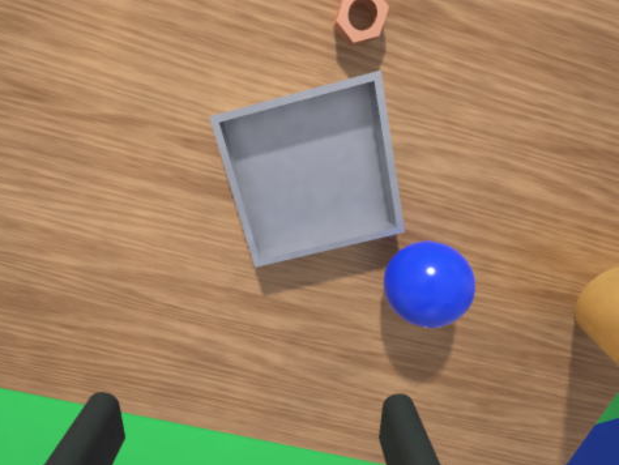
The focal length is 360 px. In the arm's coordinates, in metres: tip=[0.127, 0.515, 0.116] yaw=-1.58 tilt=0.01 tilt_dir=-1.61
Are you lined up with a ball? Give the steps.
Ball: pixel (428, 284)
Going straight down, the gripper lands at: (268, 245)
Offset right in the picture ≈ 0.096 m
Offset up in the picture ≈ -0.005 m
Picture right, in the arm's axes = (cos(yaw), sin(yaw)) = (cos(-1.58), sin(-1.58)) = (-0.009, -1.000)
Picture up, in the arm's axes = (-sin(yaw), cos(yaw)) = (1.000, -0.009)
Move = offset right × picture right + offset up × picture up = 0.096 × (-0.009, -1.000) + (-0.005) × (1.000, -0.009) = (-0.006, -0.096) m
Goal = tip + move = (0.127, 0.515) + (-0.006, -0.096) = (0.121, 0.419) m
Distance to move = √((-0.006)² + (-0.096)²) = 0.096 m
Lined up (within 0.02 m)? 0.096 ≥ 0.02, so no
